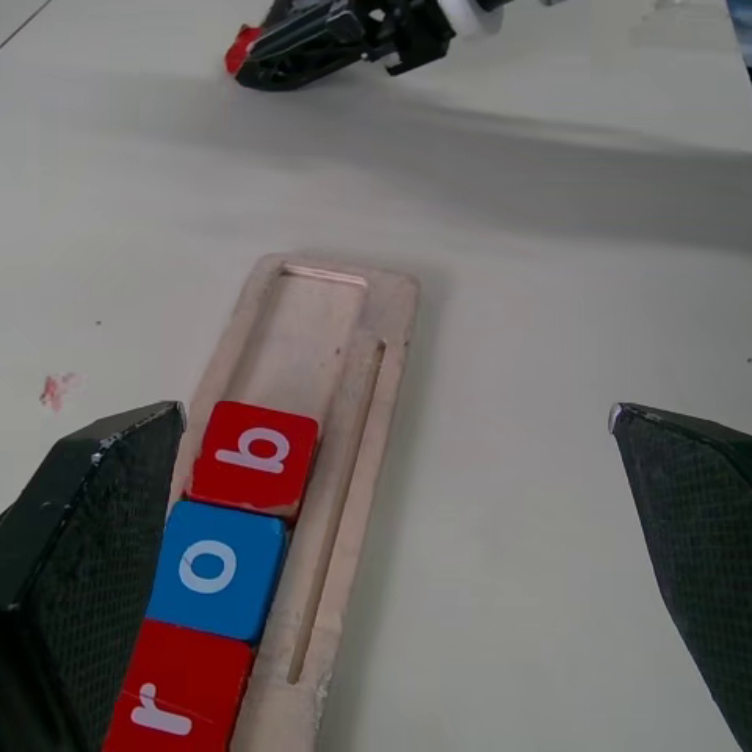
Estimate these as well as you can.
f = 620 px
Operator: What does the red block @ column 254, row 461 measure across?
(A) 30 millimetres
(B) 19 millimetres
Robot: A
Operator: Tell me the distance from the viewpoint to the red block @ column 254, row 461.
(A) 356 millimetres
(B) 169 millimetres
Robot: B
